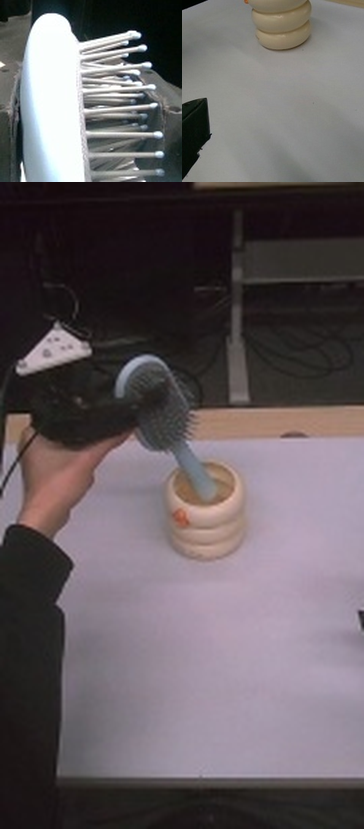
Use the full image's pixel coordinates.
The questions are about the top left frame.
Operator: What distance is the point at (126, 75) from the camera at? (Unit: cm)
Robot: From the viewpoint of this photo, the point at (126, 75) is 10.6 cm away.
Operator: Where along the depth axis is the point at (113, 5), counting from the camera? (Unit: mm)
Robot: The point at (113, 5) lies at roughly 1451 mm from the camera.
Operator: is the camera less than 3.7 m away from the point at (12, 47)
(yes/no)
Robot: Yes
